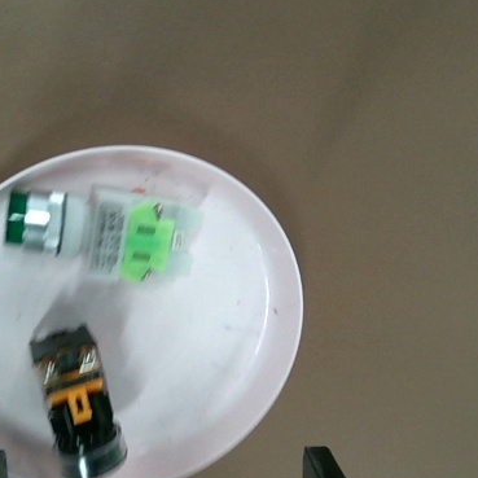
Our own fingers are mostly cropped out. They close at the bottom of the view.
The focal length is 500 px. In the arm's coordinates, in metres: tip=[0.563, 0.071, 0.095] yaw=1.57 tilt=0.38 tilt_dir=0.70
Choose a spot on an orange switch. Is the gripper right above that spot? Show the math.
Orange switch: pixel (78, 399)
Where the gripper would land: (120, 322)
Offset right in the image ≈ -0.025 m
Offset up in the image ≈ -0.018 m
Image right, in the arm's axes = (cos(yaw), sin(yaw)) = (cos(1.57), sin(1.57)) = (0.001, 1.000)
Image up, in the arm's axes = (-sin(yaw), cos(yaw)) = (-1.000, 0.001)
Move = offset right × image right + offset up × image up = -0.025 × (0.001, 1.000) + (-0.018) × (-1.000, 0.001) = (0.018, -0.025) m
New position = tip + move = (0.563, 0.071) + (0.018, -0.025) = (0.581, 0.046) m
Length of the move = √(0.018² + (-0.025)²) = 0.031 m
Lined up (within 0.02 m)? 0.031 ≥ 0.02, so no
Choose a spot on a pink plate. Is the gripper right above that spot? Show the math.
Pink plate: pixel (237, 342)
Where the gripper would land: (120, 322)
Offset right in the image ≈ 0.063 m
Offset up in the image ≈ -0.023 m
Image right, in the arm's axes = (cos(yaw), sin(yaw)) = (cos(1.57), sin(1.57)) = (0.001, 1.000)
Image up, in the arm's axes = (-sin(yaw), cos(yaw)) = (-1.000, 0.001)
Move = offset right × image right + offset up × image up = 0.063 × (0.001, 1.000) + (-0.023) × (-1.000, 0.001) = (0.023, 0.063) m
New position = tip + move = (0.563, 0.071) + (0.023, 0.063) = (0.586, 0.134) m
Length of the move = √(0.023² + 0.063²) = 0.067 m
Lined up (within 0.02 m)? 0.067 ≥ 0.02, so no
